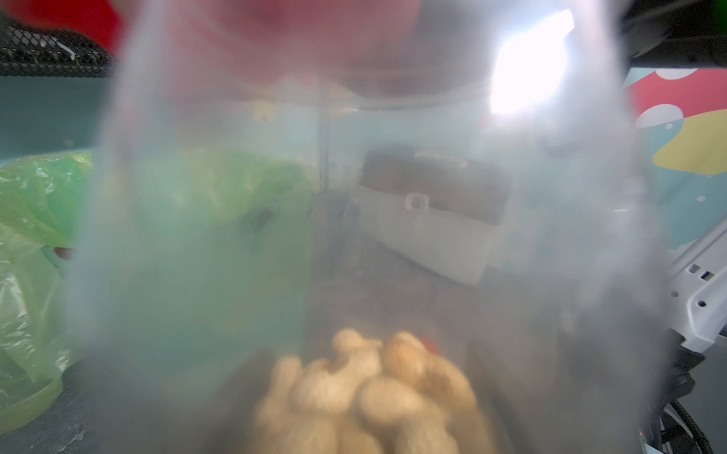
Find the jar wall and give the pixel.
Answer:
(197,235)

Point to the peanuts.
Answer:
[370,392]

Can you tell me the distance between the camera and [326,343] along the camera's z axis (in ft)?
0.622

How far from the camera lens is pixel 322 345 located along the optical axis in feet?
0.612

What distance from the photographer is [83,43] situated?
0.266 meters

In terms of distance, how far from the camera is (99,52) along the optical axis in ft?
0.906

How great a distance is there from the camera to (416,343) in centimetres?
15.9
